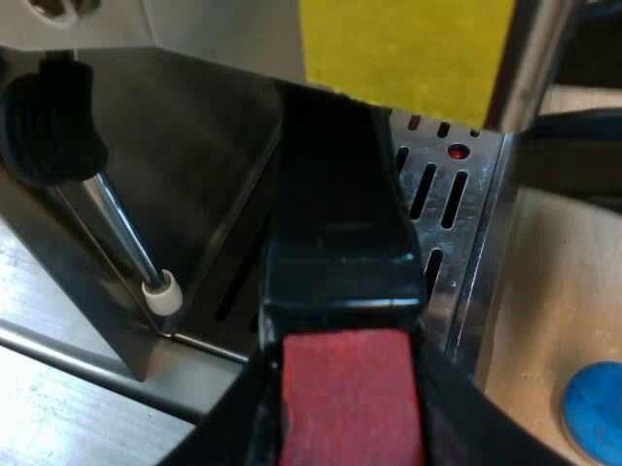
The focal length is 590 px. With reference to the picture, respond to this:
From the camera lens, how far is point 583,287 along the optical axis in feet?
1.05

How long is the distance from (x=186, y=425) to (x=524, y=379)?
0.25 m

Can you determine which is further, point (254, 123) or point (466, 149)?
point (466, 149)

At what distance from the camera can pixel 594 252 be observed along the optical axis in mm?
334

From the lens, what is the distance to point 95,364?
9.73 inches

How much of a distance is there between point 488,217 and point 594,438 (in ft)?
0.36

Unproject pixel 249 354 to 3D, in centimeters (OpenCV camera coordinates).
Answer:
(-1.2, 1.9, 10.5)

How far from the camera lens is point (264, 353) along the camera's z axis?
0.334 ft

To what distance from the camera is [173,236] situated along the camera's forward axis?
0.771 ft

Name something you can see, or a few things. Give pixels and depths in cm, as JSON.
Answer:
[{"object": "blue tamper", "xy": [595, 408], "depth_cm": 26.7}, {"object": "slotted metal drip tray", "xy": [457, 203], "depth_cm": 28.5}, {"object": "black knob", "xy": [49, 120], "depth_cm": 13.9}, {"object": "steam wand", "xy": [120, 233], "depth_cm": 18.4}]

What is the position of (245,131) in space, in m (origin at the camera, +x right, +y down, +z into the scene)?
(-0.034, -0.055, 0.277)

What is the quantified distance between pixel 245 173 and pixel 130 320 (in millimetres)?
96

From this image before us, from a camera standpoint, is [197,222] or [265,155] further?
[265,155]

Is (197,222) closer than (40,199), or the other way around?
(40,199)

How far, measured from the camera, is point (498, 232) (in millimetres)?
276

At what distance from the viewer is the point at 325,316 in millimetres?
96

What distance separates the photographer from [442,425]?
82mm

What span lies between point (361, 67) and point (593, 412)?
24.1 centimetres
